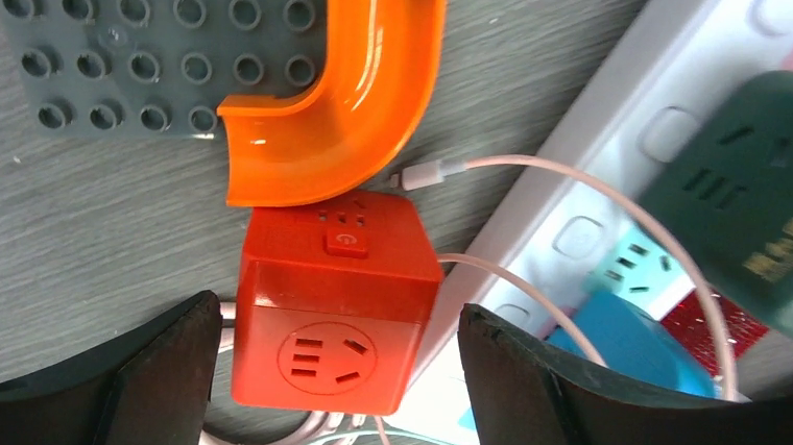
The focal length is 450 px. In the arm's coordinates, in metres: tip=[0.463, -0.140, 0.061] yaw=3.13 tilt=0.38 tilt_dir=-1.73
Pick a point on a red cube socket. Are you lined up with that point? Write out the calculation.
Red cube socket: at (339, 266)
Going straight down, the gripper lands at: (340, 306)
Offset right in the image ~ -0.001 m
Offset up in the image ~ 0.025 m
Image right, in the arm's axes = (cos(yaw), sin(yaw)) = (cos(3.13), sin(3.13)) = (-1.000, 0.012)
Image up, in the arm's axes = (-sin(yaw), cos(yaw)) = (-0.012, -1.000)
Move = offset right * image right + offset up * image up = -0.001 * (-1.000, 0.012) + 0.025 * (-0.012, -1.000) = (0.001, -0.025) m
Goal = tip + move = (0.463, -0.140) + (0.001, -0.025) = (0.464, -0.165) m
Distance to move = sqrt(0.001**2 + (-0.025)**2) = 0.025 m
Lined up (within 0.02 m)? 0.025 >= 0.02, so no
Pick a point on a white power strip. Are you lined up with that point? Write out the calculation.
White power strip: at (699, 44)
Going straight down, the gripper lands at: (340, 306)
Offset right in the image ~ 0.104 m
Offset up in the image ~ 0.079 m
Image right, in the arm's axes = (cos(yaw), sin(yaw)) = (cos(3.13), sin(3.13)) = (-1.000, 0.012)
Image up, in the arm's axes = (-sin(yaw), cos(yaw)) = (-0.012, -1.000)
Move = offset right * image right + offset up * image up = 0.104 * (-1.000, 0.012) + 0.079 * (-0.012, -1.000) = (-0.105, -0.078) m
Goal = tip + move = (0.463, -0.140) + (-0.105, -0.078) = (0.358, -0.218) m
Distance to move = sqrt((-0.105)**2 + (-0.078)**2) = 0.131 m
Lined up (within 0.02 m)? 0.131 >= 0.02, so no
